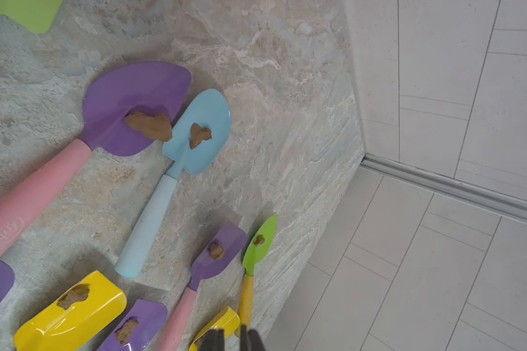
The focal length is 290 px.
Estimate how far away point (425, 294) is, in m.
0.64
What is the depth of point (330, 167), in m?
0.63
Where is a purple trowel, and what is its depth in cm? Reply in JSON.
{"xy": [221, 250], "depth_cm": 40.8}
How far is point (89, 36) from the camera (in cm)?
21.9
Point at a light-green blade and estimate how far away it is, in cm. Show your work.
Position in the image: (256, 250)
Edges: (245, 270), (276, 214)
Span in pixels = √((276 - 245)² + (270 - 214)²) = 64 px
Real span ≈ 10.4 cm
Depth = focal length · real span / span in pixels = 290 · 10.4 / 64 = 47.1 cm
